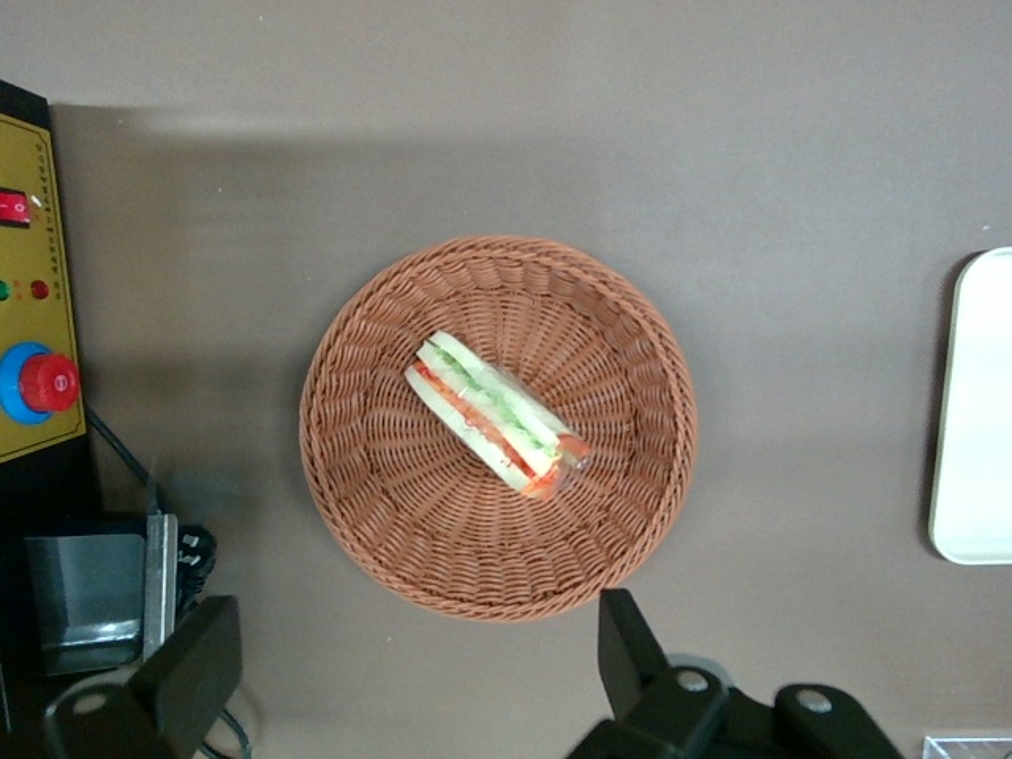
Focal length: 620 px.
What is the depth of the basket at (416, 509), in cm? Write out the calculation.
Actual span ≈ 29.1 cm
Edges: (301, 429), (694, 429)
Apparent span = 694 − 301 = 393 px
Distance = focal length × actual span ÷ apparent span = 620 × 29.1 ÷ 393 = 45.9 cm
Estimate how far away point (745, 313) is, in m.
0.498
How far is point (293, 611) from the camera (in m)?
0.536
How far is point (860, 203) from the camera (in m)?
0.485
